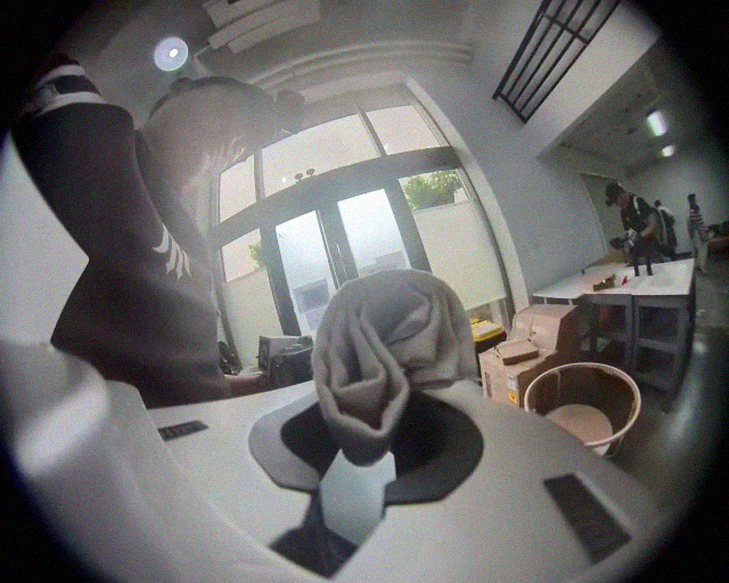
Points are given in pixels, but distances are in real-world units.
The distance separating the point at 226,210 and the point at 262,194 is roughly 0.7m.
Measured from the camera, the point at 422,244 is 1.8m away.
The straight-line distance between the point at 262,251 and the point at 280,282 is 0.5m.
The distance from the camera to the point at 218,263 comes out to 2.0m.
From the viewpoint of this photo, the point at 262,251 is 1.9m away.
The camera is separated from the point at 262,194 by 1.9m.
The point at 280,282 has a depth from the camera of 1.9m.
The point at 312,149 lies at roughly 1.9m from the camera.
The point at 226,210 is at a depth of 2.0m.
